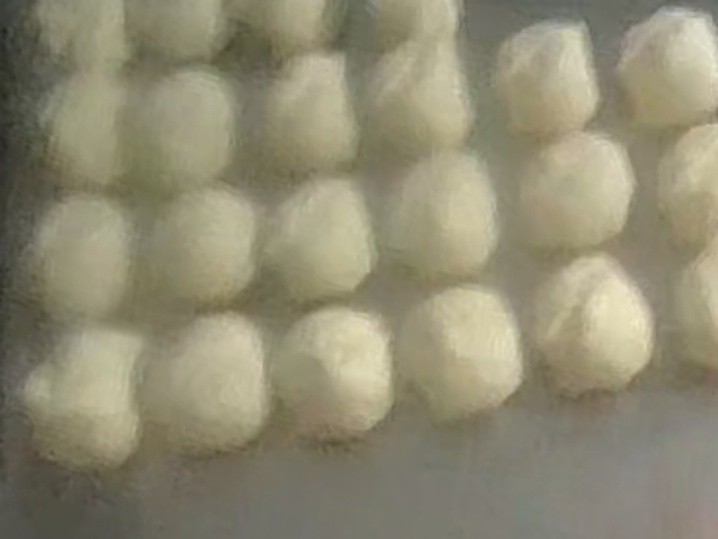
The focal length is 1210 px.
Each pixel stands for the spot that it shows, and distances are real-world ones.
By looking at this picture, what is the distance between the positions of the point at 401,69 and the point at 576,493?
204 mm

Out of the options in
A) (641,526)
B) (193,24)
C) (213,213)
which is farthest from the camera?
(193,24)

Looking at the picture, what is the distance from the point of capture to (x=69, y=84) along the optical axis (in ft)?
1.925

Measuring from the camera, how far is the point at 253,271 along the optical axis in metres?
0.531

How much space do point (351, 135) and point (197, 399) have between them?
0.481 ft

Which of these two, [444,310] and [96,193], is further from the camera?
[96,193]

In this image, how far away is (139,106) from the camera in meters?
0.581

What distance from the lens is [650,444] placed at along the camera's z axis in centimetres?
49.3

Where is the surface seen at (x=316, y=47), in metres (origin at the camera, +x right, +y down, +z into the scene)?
(-0.021, -0.109, 0.593)

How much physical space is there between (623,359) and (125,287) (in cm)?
22.0

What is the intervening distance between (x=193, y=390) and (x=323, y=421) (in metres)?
0.054

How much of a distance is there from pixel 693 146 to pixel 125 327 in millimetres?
255

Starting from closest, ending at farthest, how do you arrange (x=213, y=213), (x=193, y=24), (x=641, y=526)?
(x=641, y=526) < (x=213, y=213) < (x=193, y=24)

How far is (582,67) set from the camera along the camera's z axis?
1.840 ft

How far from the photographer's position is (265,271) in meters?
0.532

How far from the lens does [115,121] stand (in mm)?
578

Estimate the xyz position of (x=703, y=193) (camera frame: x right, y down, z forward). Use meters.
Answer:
(0.149, -0.033, 0.512)

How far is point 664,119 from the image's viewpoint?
55.8cm

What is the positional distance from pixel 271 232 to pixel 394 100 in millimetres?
81

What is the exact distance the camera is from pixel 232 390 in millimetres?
490

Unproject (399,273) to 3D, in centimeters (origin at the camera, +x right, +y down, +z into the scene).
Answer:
(1.8, 0.2, 53.5)

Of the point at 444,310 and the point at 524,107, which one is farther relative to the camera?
the point at 524,107

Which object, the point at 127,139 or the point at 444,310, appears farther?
the point at 127,139
